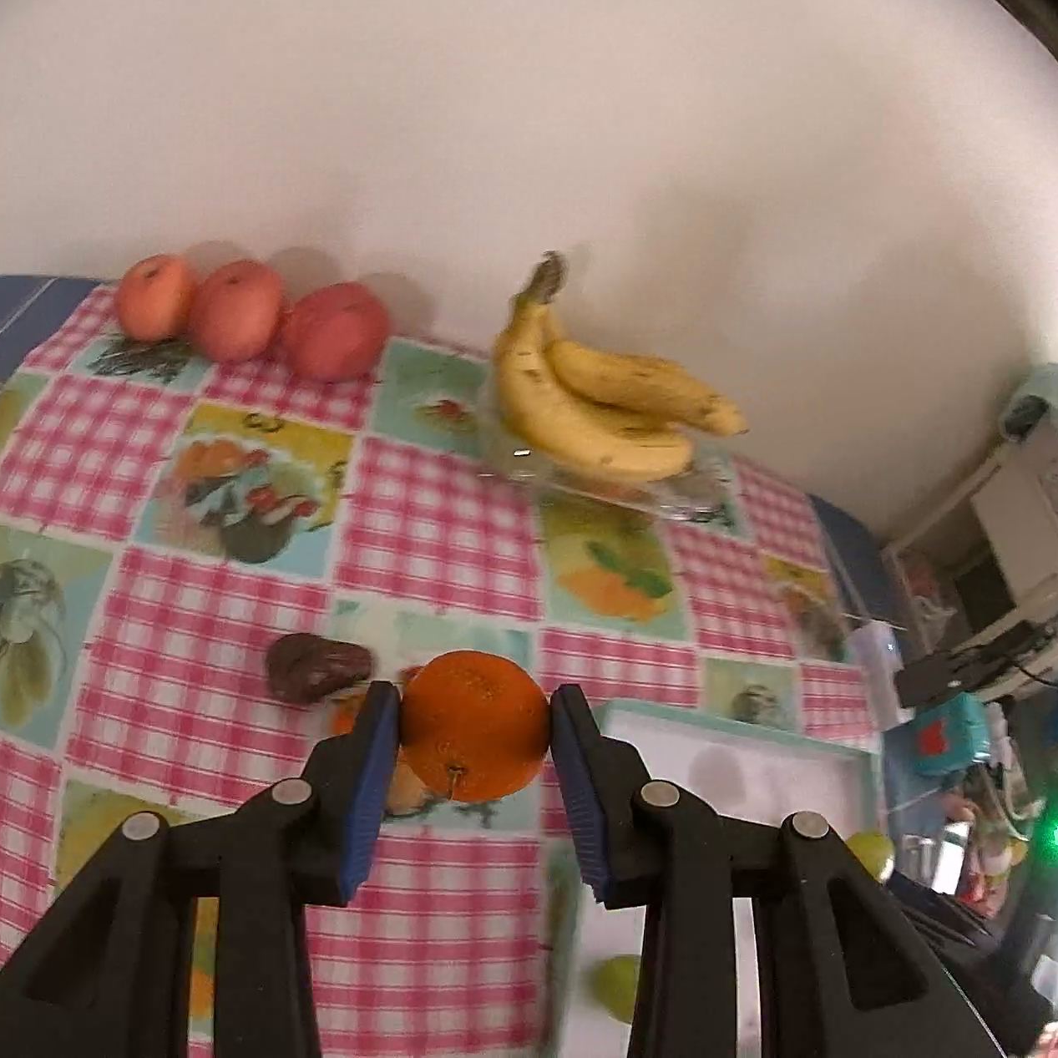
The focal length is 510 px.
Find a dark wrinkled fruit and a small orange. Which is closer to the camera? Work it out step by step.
Dark wrinkled fruit: at (309, 667), depth ≈ 22.6 cm
Small orange: at (471, 712), depth ≈ 11.6 cm
Compare the depths: 11.6 < 22.6
Closer: small orange
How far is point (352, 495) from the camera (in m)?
0.31
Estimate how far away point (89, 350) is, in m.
0.30
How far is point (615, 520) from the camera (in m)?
0.38
